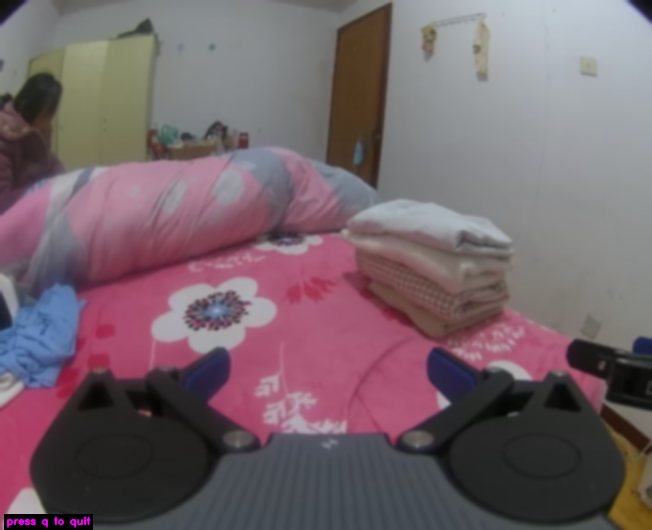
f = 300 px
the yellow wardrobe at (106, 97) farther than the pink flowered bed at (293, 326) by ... 83 cm
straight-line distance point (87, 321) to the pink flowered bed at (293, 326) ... 42 cm
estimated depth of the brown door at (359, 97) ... 203 cm
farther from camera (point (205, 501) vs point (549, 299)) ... point (549, 299)
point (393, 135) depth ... 184 cm
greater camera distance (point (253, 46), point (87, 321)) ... point (253, 46)
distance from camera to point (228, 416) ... 34 cm
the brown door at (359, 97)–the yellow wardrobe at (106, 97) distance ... 187 cm
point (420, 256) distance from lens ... 48 cm
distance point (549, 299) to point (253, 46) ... 276 cm
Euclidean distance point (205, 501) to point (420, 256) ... 48 cm
